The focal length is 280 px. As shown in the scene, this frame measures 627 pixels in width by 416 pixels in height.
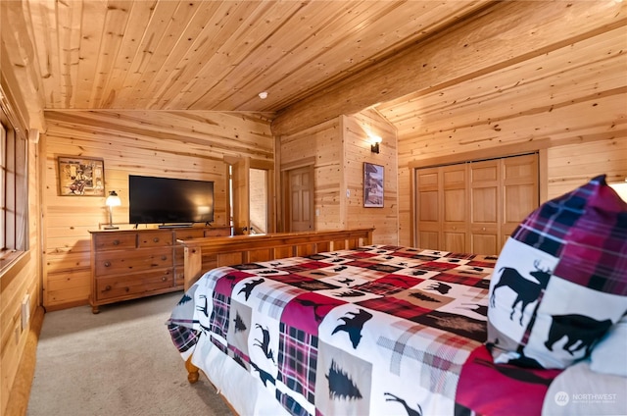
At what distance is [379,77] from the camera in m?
3.39

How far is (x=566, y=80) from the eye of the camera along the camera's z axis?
3.39 metres

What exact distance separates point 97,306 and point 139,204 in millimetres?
1311

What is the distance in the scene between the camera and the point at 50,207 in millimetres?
3402

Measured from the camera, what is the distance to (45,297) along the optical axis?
3.34 meters

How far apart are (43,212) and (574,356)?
466 cm

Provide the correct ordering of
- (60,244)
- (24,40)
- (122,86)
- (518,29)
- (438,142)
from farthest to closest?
(438,142)
(60,244)
(122,86)
(518,29)
(24,40)

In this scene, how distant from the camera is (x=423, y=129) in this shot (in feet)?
16.0

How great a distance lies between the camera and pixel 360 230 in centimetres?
310

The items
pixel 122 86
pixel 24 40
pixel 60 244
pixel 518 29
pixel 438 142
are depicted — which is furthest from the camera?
pixel 438 142

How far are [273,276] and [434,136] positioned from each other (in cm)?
420

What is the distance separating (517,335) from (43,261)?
4.57m

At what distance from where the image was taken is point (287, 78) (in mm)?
3492

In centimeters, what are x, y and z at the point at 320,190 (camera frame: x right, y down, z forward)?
(12, -28, 458)

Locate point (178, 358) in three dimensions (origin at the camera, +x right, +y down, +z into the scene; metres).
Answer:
(-1.07, 1.20, 2.24)

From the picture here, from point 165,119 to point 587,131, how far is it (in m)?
5.62

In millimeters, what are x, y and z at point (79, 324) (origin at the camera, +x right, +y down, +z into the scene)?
(-2453, 1219, 2953)

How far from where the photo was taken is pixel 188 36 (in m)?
2.18

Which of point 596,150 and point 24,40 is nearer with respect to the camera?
point 24,40

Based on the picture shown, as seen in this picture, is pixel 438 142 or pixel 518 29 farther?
pixel 438 142

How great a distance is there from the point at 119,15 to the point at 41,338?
2854mm

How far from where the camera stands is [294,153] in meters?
5.09

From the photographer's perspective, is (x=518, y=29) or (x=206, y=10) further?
(x=518, y=29)
